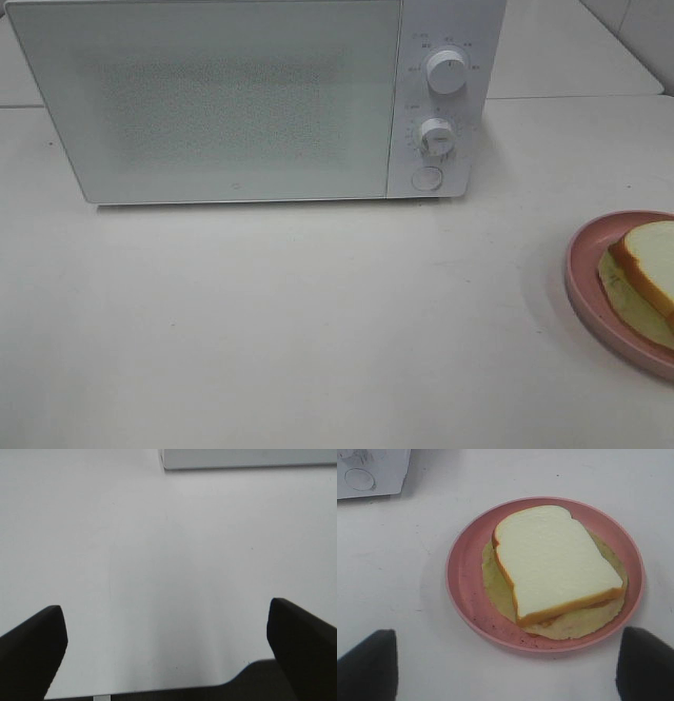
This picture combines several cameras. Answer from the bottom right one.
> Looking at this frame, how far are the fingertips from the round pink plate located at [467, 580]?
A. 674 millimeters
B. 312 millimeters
B.
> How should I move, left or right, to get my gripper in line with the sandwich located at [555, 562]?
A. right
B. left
A.
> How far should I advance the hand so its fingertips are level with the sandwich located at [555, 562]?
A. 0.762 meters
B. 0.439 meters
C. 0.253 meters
C.
